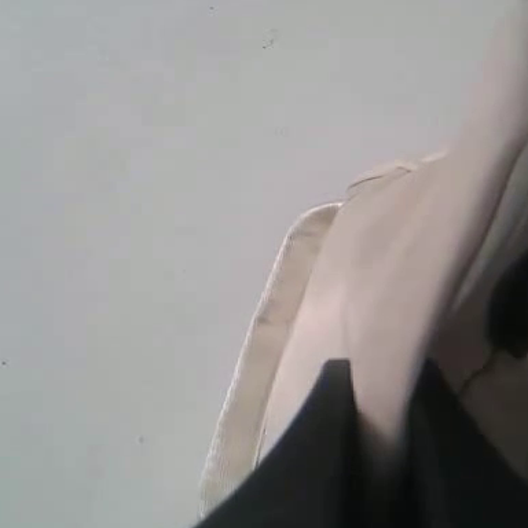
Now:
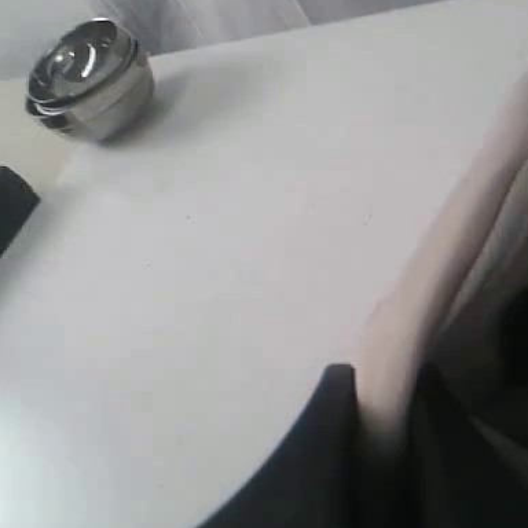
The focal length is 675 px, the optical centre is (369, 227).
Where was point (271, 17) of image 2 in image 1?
out of view
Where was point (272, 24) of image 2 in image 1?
out of view
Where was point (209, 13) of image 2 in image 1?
out of view
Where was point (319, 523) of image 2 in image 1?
on the gripper
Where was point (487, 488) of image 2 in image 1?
on the gripper
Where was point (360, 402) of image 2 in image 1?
on the gripper
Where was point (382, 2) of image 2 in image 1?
out of view
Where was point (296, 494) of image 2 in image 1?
on the gripper
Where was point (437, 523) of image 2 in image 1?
on the gripper
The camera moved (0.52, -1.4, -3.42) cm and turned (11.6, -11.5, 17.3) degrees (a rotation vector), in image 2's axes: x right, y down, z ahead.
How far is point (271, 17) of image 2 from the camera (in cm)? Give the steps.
In image 1: out of view, so can't triangulate
Estimated depth ≈ 85.1 cm
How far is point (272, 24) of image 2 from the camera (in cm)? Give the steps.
In image 1: out of view, so can't triangulate
Estimated depth ≈ 85.8 cm
